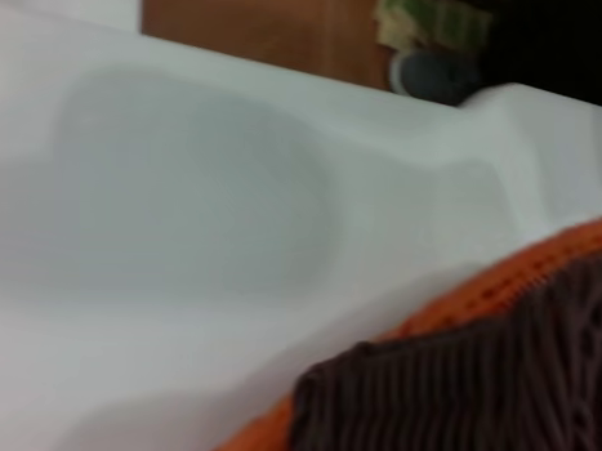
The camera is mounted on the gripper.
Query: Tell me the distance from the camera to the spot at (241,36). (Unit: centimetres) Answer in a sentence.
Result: The depth of the spot at (241,36) is 132.1cm.
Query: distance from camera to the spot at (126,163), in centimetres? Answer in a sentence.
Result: From the viewpoint of this photo, the spot at (126,163) is 30.8cm away.
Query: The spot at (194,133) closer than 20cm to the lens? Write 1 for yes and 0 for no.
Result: 0
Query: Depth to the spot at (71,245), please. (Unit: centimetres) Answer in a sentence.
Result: The scene depth at the spot at (71,245) is 29.3cm.
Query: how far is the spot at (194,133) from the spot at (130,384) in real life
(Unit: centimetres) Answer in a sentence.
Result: A straight line from the spot at (130,384) to the spot at (194,133) would be 10.4cm long.
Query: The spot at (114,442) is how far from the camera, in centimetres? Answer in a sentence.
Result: From where the picture was taken, the spot at (114,442) is about 30.3cm away.
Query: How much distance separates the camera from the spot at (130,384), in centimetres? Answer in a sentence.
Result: The scene depth at the spot at (130,384) is 30.7cm.
